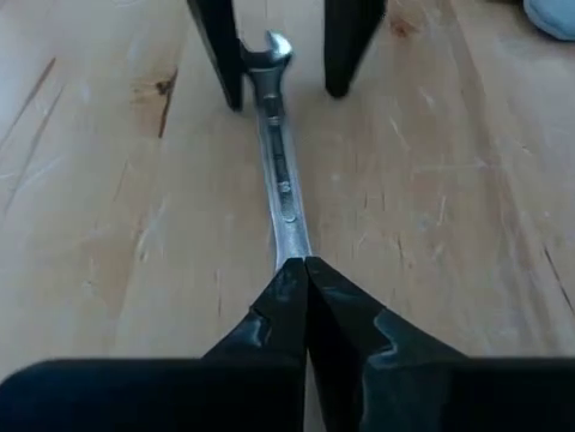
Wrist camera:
- measured distance the spot at pixel 0,174 to the silver wrench at 282,180: 3.1 in.
- camera depth of the spot at pixel 24,406: 1.4 in.
- closer to viewer the spot at pixel 415,103 vs the silver wrench at 282,180: The silver wrench at 282,180.
